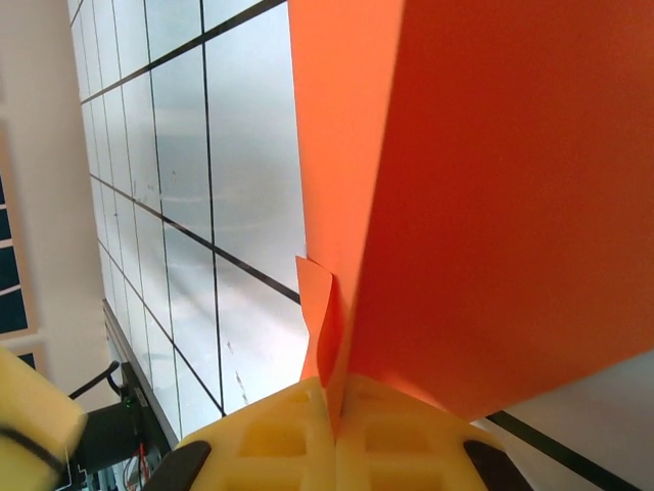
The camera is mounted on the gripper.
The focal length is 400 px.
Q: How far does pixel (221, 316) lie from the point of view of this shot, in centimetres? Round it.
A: 22 cm or so.
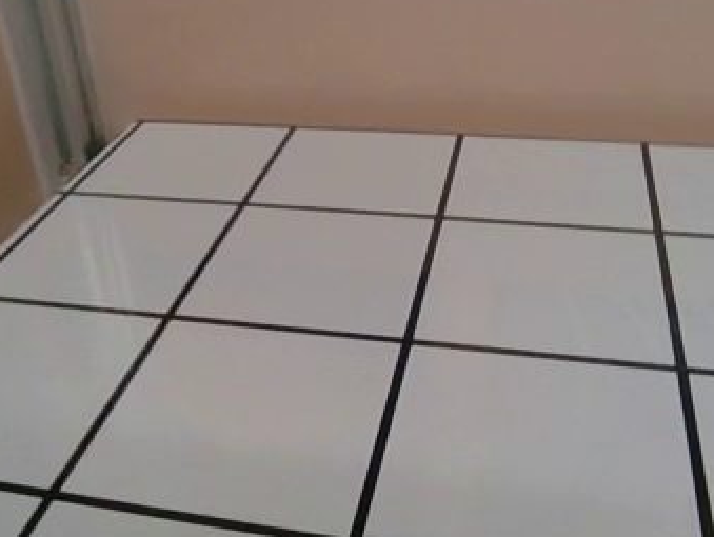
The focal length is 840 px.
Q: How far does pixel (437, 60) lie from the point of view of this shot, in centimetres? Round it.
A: 48 cm or so.
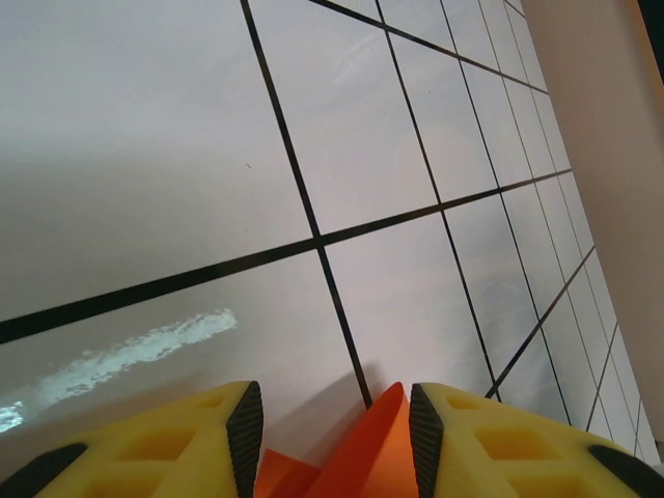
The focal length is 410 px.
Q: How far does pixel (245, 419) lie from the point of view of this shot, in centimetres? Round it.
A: 8 cm or so.
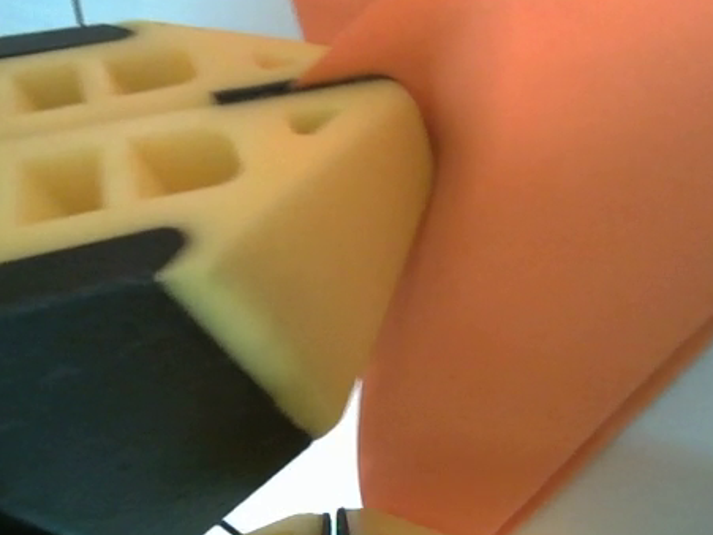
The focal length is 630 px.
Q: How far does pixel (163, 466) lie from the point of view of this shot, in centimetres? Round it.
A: 7 cm or so.
